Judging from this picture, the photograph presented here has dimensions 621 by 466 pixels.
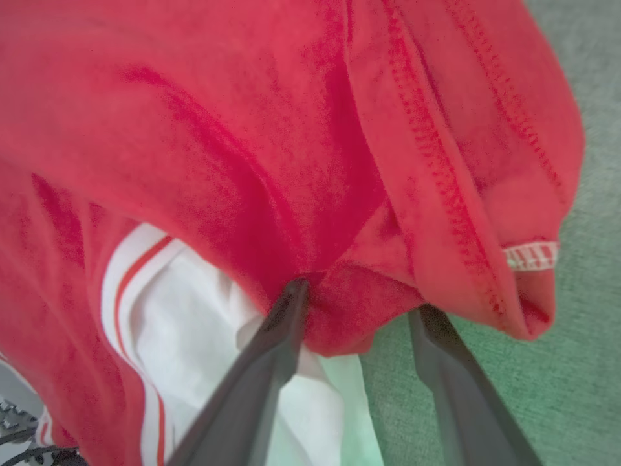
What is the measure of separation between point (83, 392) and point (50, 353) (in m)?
0.025

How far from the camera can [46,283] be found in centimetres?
15.4

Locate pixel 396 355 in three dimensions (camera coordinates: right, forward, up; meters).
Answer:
(0.029, 0.106, -0.042)

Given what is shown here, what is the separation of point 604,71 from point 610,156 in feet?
0.080

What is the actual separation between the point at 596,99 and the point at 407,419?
0.385 feet

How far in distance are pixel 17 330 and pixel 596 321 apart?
0.238 meters

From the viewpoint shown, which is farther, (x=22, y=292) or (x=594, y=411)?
(x=22, y=292)

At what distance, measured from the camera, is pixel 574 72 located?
0.267ft

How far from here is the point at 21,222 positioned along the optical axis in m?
0.160

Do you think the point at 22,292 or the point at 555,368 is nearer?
the point at 555,368

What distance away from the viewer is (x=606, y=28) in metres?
0.078

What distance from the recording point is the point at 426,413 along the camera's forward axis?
0.105m

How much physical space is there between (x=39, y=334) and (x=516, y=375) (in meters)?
0.203

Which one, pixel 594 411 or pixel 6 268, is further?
pixel 6 268

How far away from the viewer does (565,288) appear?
8.7cm

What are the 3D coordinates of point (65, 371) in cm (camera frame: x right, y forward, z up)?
(-11.3, 15.8, -6.4)

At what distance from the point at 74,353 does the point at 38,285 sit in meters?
0.035

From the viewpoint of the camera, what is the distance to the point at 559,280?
0.285 ft

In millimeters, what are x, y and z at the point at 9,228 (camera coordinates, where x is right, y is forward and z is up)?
(-140, 161, 2)

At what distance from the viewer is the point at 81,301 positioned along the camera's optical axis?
0.149m

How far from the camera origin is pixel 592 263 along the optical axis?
0.084m
